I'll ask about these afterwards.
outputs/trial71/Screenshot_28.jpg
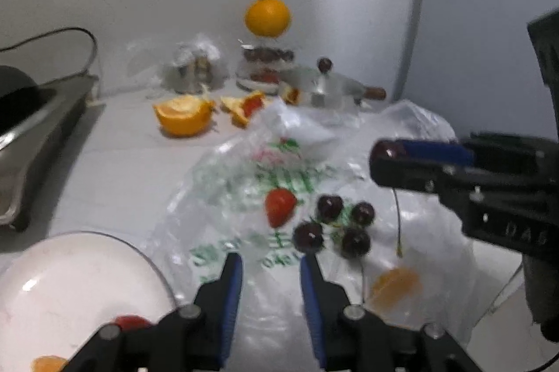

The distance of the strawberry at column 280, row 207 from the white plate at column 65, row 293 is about 21.1 centimetres.
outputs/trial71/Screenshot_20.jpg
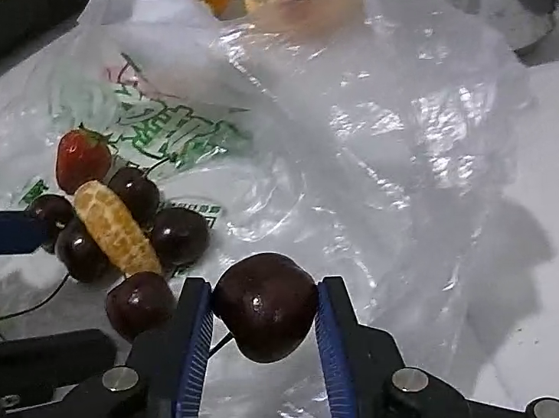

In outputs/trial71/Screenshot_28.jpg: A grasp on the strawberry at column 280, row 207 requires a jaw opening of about 3.0 centimetres.
